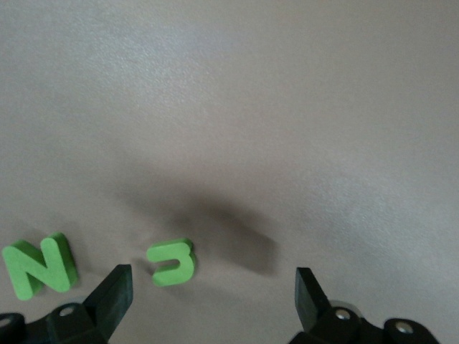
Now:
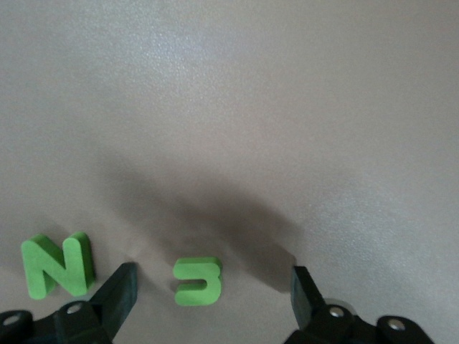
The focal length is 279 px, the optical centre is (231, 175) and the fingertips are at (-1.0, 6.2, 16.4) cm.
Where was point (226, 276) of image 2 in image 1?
[198, 254]
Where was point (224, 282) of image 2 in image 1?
[197, 260]
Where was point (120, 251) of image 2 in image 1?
[97, 244]
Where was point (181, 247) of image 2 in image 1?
[154, 234]
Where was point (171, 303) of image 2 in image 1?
[147, 285]
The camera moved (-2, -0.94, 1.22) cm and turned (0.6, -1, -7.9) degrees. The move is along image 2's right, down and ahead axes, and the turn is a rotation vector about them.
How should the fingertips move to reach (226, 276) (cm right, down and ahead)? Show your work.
In image 1: (198, 254)
Lens distortion: small
Corrected for the turn = (198, 254) rotated by (-0.6, 1, 7.9) degrees = (192, 252)
Shift in x = 192 - 226 = -34 px
Pixels from centre = 192 - 231 = -39 px
Depth = (focal length * move right - pixels from centre * move ahead) / shift = (279 * (-2) - (-39) * 1.22) / (-34) = (-558 - (-47.58)) / (-34) = -510.42 / (-34) = 15.0 cm
Right of the camera = (x - centre x) * depth / focal length = (226 - 231) * 15.0 / 279 = -0.3 cm
Down from the camera = (y - centre y) * depth / focal length = (276 - 175) * 15.0 / 279 = 5.4 cm
From the fingertips = (right, down, depth) - fingertips = (-0.3, 5.4, 15.0) - (-1.0, 6.2, 16.4) = (0.7, -0.8, -1.4) cm
Would the fingertips close on that exact spot? yes
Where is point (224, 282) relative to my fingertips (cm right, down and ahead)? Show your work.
In image 1: (197, 260)
Lens distortion: small
Corrected for the turn = (197, 260) rotated by (-0.6, 1, 7.9) degrees = (190, 258)
Shift in x = 190 - 224 = -34 px
Pixels from centre = 190 - 231 = -41 px
Depth = (focal length * move right - pixels from centre * move ahead) / shift = (279 * (-2) - (-41) * 1.22) / (-34) = (-558 - (-50.02)) / (-34) = -507.98 / (-34) = 14.9 cm
Right of the camera = (x - centre x) * depth / focal length = (224 - 231) * 14.9 / 279 = -0.4 cm
Down from the camera = (y - centre y) * depth / focal length = (282 - 175) * 14.9 / 279 = 5.7 cm
From the fingertips = (right, down, depth) - fingertips = (-0.4, 5.7, 14.9) - (-1.0, 6.2, 16.4) = (0.6, -0.5, -1.5) cm
Would the fingertips close on that exact spot? yes
